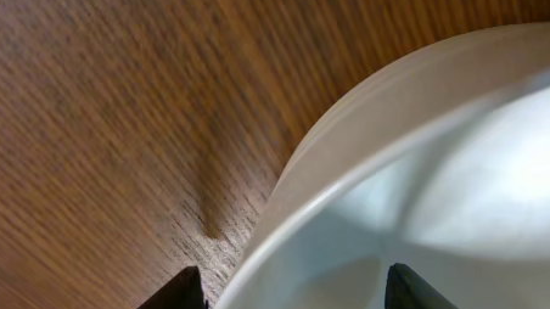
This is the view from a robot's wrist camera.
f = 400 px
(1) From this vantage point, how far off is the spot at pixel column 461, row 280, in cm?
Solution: 10.5
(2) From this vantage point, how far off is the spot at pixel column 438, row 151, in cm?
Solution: 8.5
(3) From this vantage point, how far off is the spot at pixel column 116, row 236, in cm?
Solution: 10.6
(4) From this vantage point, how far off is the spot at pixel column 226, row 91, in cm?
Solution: 8.5
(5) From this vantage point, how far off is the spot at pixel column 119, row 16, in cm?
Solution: 7.8
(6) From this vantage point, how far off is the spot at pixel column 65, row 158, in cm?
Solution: 9.5
